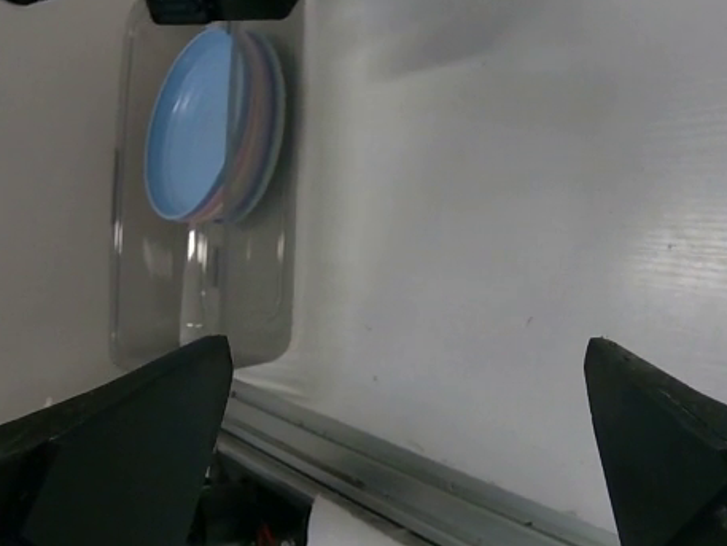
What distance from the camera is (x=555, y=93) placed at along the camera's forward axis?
36.8 cm

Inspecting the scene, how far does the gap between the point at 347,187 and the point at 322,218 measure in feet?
0.146

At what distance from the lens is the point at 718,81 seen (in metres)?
0.289

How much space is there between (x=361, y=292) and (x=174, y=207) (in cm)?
26.4

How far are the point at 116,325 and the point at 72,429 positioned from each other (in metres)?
0.710

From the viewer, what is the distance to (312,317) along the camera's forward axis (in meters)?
0.573

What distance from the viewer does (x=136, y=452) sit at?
0.107 meters

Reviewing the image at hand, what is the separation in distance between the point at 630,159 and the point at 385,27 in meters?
0.263

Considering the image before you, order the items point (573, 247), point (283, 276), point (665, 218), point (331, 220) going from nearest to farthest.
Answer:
point (665, 218)
point (573, 247)
point (331, 220)
point (283, 276)

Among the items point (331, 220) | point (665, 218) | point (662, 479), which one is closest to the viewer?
point (662, 479)

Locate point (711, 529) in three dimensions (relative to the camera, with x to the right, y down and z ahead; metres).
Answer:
(0.046, 0.034, 0.078)

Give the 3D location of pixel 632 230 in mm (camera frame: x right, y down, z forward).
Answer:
(144, -23, 323)

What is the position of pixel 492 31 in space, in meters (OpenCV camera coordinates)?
(0.087, -0.163, 0.413)

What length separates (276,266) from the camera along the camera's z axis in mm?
615

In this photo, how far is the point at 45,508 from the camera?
8.4 cm

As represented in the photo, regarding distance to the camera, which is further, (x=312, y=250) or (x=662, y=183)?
(x=312, y=250)

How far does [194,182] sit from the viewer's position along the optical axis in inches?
25.89

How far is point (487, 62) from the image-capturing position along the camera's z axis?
416 mm

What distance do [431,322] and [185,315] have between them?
442 millimetres

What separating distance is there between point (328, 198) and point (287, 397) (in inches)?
7.62

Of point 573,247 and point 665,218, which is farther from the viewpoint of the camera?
point 573,247

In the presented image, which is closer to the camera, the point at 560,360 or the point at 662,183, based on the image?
the point at 662,183

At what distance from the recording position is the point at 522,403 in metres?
0.378
